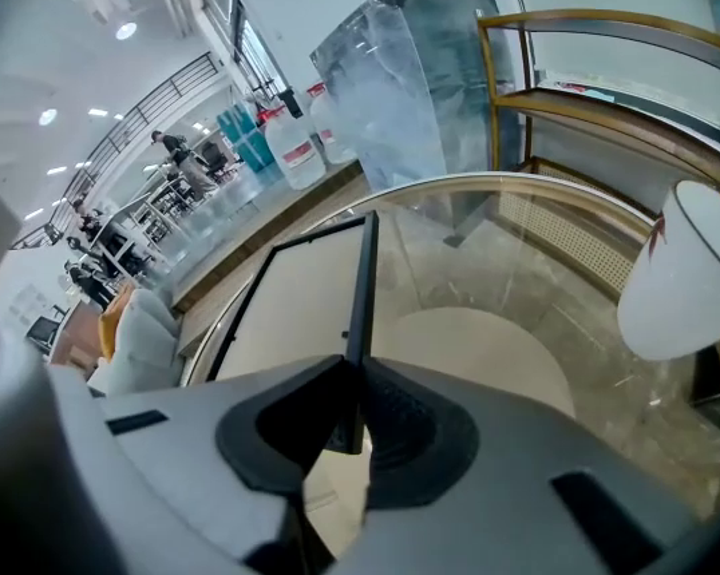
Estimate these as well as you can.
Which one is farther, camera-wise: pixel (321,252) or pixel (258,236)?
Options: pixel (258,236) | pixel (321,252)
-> pixel (258,236)
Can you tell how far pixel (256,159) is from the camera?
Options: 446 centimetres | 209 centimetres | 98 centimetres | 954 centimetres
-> 209 centimetres
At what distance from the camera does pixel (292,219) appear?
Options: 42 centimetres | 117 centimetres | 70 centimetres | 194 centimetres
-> 117 centimetres
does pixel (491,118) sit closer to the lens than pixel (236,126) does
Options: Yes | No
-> Yes
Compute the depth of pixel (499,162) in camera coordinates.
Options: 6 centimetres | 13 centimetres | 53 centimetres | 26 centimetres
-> 53 centimetres
